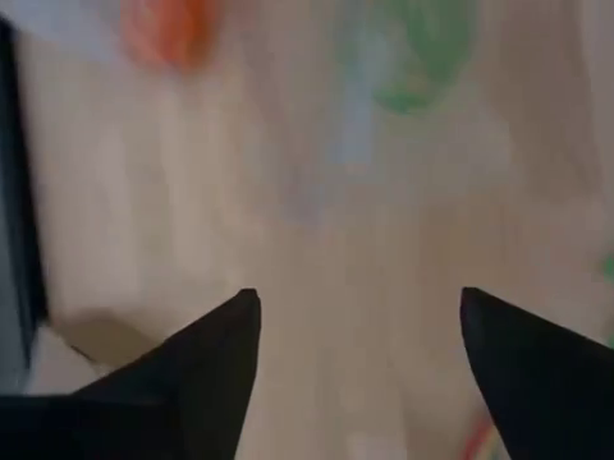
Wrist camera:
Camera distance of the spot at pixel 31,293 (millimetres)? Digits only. 409
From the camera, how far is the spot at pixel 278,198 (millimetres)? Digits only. 307
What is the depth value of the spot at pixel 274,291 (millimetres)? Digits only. 309
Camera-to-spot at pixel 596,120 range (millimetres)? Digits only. 222
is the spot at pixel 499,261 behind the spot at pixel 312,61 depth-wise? No
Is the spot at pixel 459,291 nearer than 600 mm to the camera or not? Yes
